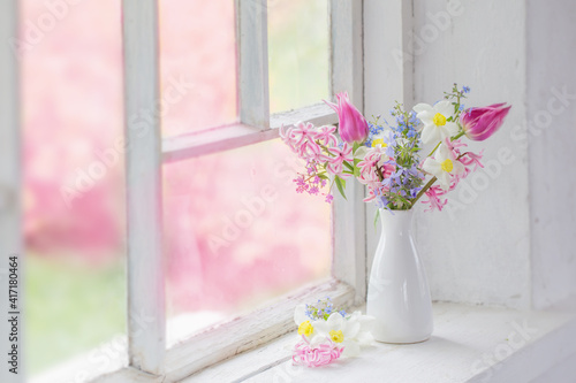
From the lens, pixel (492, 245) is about 5.5ft away.
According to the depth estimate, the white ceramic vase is 4.9ft from the camera.
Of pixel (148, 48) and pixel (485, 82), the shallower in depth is pixel (148, 48).
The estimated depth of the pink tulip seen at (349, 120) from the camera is 4.8ft.
